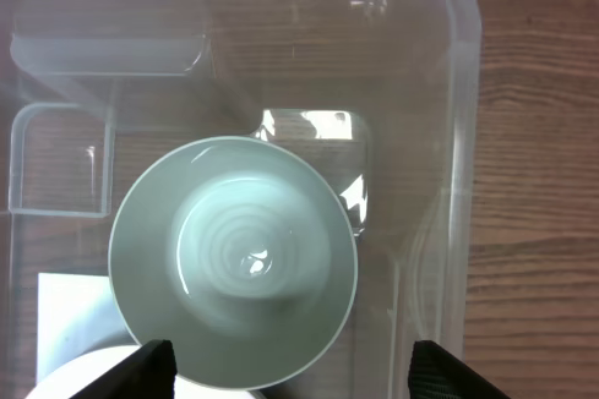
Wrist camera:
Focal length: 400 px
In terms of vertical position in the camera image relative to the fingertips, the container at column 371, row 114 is further up.
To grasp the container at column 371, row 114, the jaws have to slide right.
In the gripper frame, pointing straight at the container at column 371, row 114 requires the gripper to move up.
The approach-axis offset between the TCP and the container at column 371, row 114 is 185 mm.
